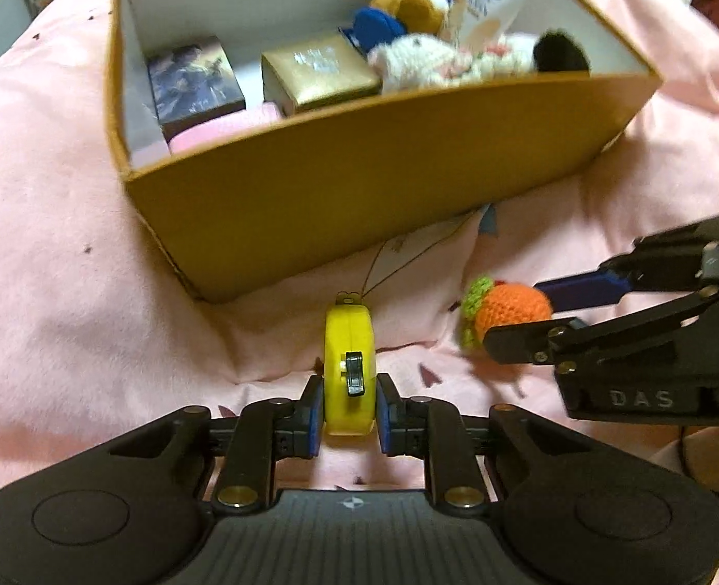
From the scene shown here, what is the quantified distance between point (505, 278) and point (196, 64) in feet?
0.852

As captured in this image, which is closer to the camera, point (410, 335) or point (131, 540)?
point (131, 540)

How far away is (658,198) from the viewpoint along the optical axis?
207 mm

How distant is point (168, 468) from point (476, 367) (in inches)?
7.07

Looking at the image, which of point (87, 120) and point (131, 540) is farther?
point (87, 120)

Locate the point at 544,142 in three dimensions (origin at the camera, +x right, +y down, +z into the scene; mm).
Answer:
(104, -83, 188)

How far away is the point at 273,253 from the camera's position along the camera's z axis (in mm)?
173

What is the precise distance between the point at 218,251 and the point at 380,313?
9.7 cm

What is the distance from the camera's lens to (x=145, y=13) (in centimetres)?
19.3

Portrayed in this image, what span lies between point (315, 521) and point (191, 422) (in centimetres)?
4.8

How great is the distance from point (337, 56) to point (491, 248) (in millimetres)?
160

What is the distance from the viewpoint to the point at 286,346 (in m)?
0.197

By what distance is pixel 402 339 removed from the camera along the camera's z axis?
0.696 feet

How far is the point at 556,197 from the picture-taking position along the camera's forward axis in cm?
25.9

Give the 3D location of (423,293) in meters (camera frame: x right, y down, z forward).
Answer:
(0.037, 0.000, 0.219)

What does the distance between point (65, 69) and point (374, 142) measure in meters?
0.206

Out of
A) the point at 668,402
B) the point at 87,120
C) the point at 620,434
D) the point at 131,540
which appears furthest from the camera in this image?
the point at 620,434

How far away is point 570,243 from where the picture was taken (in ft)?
0.808

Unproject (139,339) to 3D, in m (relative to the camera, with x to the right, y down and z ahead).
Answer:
(-0.082, 0.018, 0.128)

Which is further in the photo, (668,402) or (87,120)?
(87,120)

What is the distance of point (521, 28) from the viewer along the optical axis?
256 mm

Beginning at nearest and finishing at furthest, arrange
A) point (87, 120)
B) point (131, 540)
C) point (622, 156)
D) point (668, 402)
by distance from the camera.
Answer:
point (131, 540) < point (668, 402) < point (87, 120) < point (622, 156)

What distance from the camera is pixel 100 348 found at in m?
0.109
